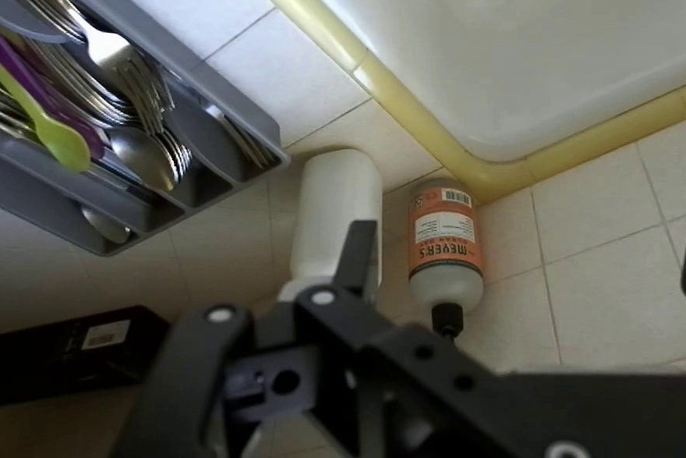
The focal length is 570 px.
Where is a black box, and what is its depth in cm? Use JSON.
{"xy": [86, 353], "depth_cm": 70.4}
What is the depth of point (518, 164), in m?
0.569
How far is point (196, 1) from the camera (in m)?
0.407
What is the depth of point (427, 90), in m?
0.516
